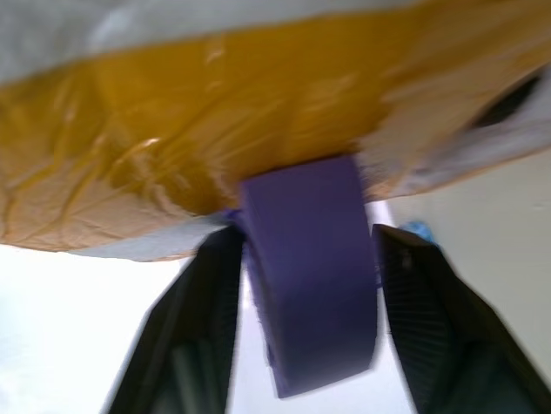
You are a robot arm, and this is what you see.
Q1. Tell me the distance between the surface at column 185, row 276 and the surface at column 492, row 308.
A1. Around 6.3 cm.

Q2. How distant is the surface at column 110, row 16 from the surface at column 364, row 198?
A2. Around 5.5 cm.

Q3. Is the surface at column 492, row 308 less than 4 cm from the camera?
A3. No.

